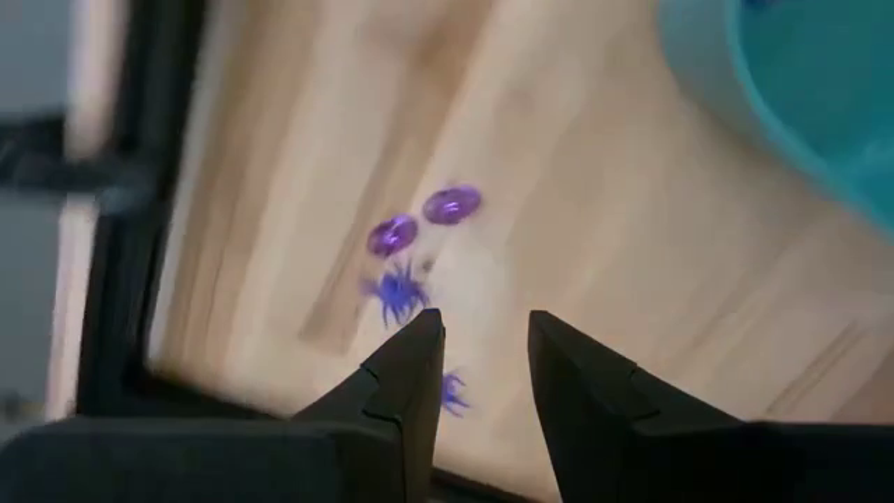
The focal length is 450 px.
* **the purple Halloween decoration at (398,291) side relative to gripper (left/right):** left
* **Euclidean distance to the small purple trinket at (454,201) from fingertips:** 3 inches
* **the purple Halloween decoration at (398,291) ahead of fingertips along the gripper's pointing direction:** 4 inches
